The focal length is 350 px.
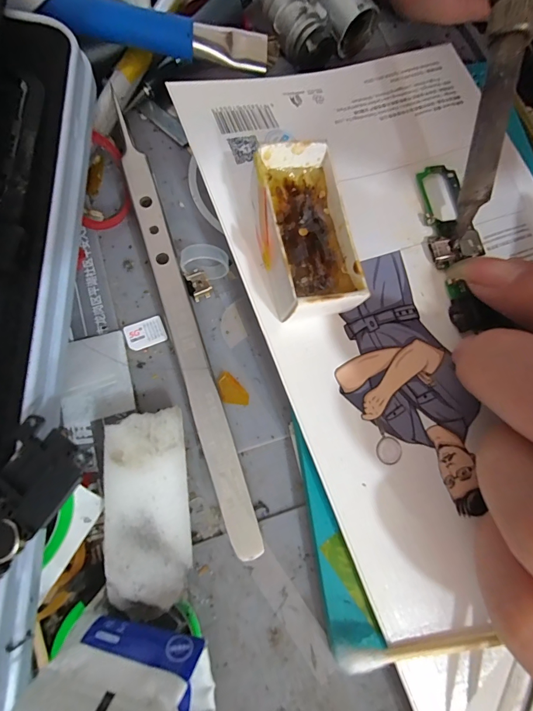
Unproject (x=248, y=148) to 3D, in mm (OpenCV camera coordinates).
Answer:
(-6, -69, 118)

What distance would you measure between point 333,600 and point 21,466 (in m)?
0.083

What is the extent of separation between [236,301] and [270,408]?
1.48 inches

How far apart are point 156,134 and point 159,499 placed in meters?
0.131

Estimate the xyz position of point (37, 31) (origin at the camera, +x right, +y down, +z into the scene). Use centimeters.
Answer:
(-6.6, -9.4, 10.2)

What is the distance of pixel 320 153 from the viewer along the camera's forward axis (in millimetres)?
101

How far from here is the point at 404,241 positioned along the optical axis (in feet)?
0.395

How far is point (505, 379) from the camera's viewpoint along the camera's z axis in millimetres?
72

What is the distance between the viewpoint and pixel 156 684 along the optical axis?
0.068 metres

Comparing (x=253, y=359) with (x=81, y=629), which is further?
(x=253, y=359)

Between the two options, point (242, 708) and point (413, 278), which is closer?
point (242, 708)

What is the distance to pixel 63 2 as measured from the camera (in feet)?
0.370

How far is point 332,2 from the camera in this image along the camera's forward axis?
0.140m

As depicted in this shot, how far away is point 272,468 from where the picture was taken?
108 mm

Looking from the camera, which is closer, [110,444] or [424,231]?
[110,444]

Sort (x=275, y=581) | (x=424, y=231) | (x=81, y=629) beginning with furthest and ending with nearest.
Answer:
(x=424, y=231) > (x=275, y=581) > (x=81, y=629)

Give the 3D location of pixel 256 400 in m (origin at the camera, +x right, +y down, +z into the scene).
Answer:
(-0.003, 0.014, 0.112)

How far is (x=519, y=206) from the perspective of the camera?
0.428 feet

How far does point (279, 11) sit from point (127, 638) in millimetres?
207

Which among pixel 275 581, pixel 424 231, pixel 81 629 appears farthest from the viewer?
pixel 424 231

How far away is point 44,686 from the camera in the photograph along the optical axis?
68 millimetres

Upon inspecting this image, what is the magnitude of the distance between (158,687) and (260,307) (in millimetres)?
89

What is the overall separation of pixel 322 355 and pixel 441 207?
7.3 centimetres
